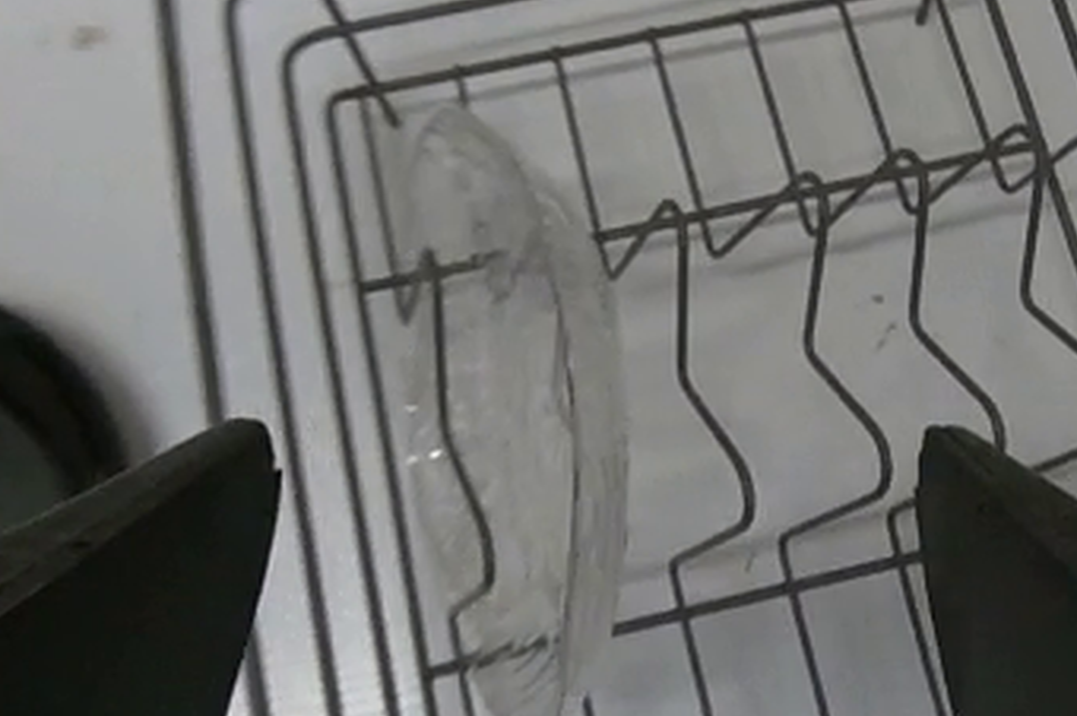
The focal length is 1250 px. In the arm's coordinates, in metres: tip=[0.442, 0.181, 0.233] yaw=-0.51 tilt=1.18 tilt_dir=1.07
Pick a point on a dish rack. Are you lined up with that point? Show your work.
Dish rack: pixel (834, 26)
Where the gripper would land, going straight down: (620, 549)
Gap right in the picture: about 0.064 m
Gap up in the picture: about 0.181 m
Picture right, in the arm's axes = (cos(yaw), sin(yaw)) = (cos(-0.51), sin(-0.51)) = (0.873, -0.488)
Picture up, in the arm's axes = (-sin(yaw), cos(yaw)) = (0.488, 0.873)
Move = gap right * picture right + gap up * picture up = 0.064 * (0.873, -0.488) + 0.181 * (0.488, 0.873) = (0.144, 0.127) m
Target = tip + move = (0.442, 0.181) + (0.144, 0.127) = (0.586, 0.308) m
Distance to move = sqrt(0.144^2 + 0.127^2) = 0.192 m
Lined up (within 0.02 m)? 0.192 >= 0.02, so no
